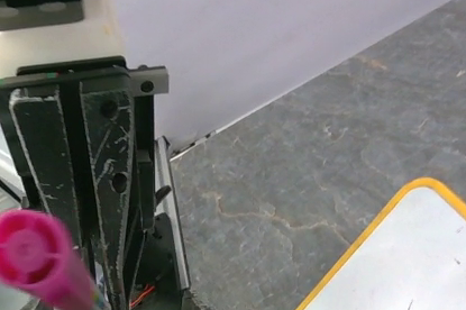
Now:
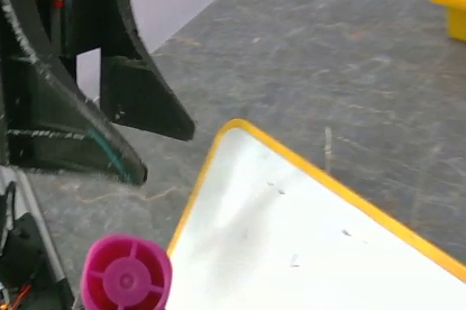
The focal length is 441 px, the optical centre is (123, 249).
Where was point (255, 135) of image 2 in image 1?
[450, 201]
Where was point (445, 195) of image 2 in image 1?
out of view
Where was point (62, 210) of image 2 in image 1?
[199, 218]
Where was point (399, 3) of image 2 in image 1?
out of view
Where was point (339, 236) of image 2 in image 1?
out of view
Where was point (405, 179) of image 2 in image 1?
out of view
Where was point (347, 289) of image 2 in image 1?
out of view
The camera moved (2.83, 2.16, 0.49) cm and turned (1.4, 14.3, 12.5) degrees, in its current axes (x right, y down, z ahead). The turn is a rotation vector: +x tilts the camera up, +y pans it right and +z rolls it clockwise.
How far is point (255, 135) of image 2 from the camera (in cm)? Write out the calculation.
Match in image 1: (450, 201)
Lens distortion: too large to triangulate
Depth ≈ 30.0 cm
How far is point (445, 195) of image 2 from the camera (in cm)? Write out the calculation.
Match in image 1: out of view, so can't triangulate
Depth ≈ 35.8 cm
